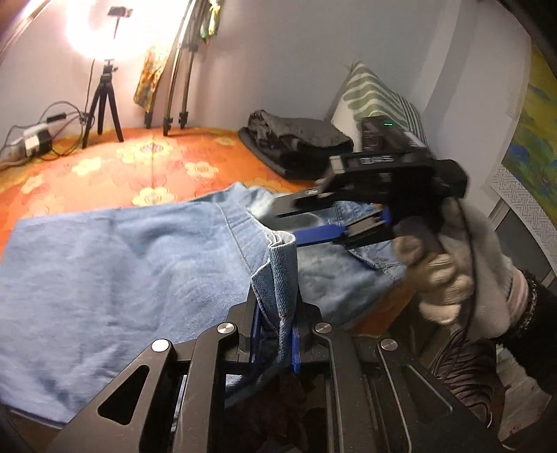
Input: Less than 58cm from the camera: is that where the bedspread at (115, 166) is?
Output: Yes
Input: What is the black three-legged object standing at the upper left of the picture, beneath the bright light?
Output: It is a small tripod.
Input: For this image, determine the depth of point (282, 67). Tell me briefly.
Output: About 50.0cm from the camera.
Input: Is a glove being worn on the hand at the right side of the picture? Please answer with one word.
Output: Yes
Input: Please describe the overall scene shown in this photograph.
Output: Denim clothing is spread over a bed with an orange floral cover, while dark gripper jaws in the foreground pinch a fold of the fabric. On the right, a gloved hand holds a second black gripper device. Tripods and a bright light stand near the pale wall in the background.
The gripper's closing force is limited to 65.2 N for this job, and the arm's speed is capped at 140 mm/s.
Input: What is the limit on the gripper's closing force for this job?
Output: The gripper's closing force is limited to 65.2 N.
